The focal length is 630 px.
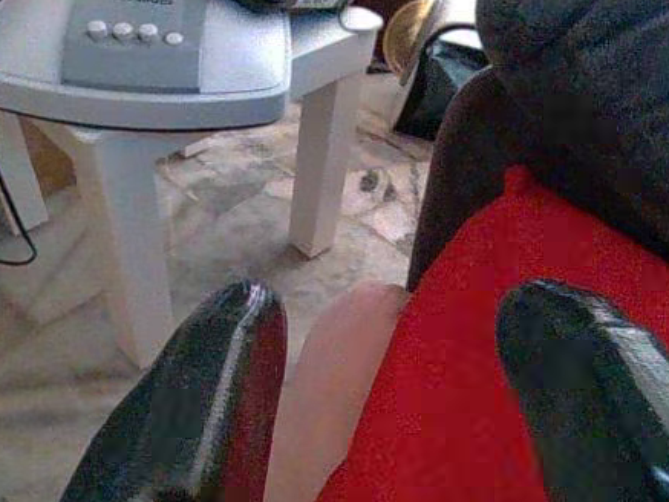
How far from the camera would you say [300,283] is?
864 millimetres

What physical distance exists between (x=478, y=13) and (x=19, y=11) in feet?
1.239

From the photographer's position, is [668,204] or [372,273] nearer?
[668,204]

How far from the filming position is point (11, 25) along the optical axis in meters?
0.485

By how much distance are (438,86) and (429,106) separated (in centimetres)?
4.1

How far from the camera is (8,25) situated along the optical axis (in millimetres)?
486

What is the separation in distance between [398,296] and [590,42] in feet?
0.732

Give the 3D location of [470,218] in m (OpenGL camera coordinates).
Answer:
(0.081, 0.020, -0.366)

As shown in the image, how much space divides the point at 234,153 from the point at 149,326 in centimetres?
40.6

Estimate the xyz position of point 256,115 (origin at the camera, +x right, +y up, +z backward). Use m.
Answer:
(-0.062, 0.106, -0.489)

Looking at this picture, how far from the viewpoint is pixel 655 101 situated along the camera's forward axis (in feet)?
0.858

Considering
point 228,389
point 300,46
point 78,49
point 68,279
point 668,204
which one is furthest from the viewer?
point 68,279

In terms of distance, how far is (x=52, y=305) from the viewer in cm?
78.9

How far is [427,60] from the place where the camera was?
3.297 feet

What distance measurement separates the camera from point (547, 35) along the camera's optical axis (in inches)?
11.15

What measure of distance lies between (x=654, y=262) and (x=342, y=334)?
9.05 inches

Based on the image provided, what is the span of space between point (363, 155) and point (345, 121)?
309 mm

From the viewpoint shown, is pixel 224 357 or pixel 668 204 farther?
pixel 668 204

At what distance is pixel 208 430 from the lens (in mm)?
63

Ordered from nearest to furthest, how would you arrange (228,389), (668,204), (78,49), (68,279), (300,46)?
(228,389), (668,204), (78,49), (300,46), (68,279)

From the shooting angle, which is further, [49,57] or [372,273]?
[372,273]

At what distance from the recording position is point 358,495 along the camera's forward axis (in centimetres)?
32.9

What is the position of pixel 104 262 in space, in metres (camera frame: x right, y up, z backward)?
(-0.227, -0.012, -0.615)
